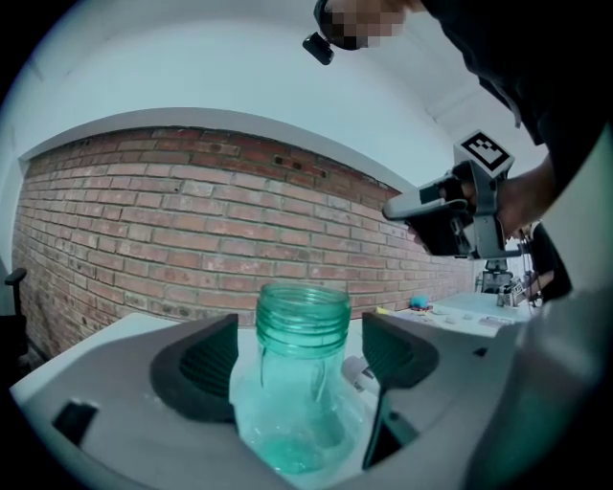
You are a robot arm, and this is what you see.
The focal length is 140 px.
**depth of pixel [205, 206]
I need it in centimeters. A rough figure will do.**
approx. 42 centimeters

**Which is closer: pixel [346, 177], pixel [291, 192]?**
pixel [291, 192]

**What is the true 3D distance from pixel [291, 192] to pixel [346, 177], in centimeters? A rough figure will do.**
approx. 28 centimeters

**How far off is pixel [396, 299] from whoever took this picture, in centimeters? A rough figure will do.**
approx. 68 centimeters

**Not the pixel distance, the real one: how far is pixel [205, 206] from pixel [422, 150], in centimeters? A rough figure will do.**
approx. 123 centimeters

**Work out how far pixel [402, 144] is from the camera's viewpoint. I need it in centimeters. A rough figure will do.**
approx. 59 centimeters

**At what distance from the camera does pixel [422, 150] appear, in centimeters? A rough figure will do.**
approx. 69 centimeters

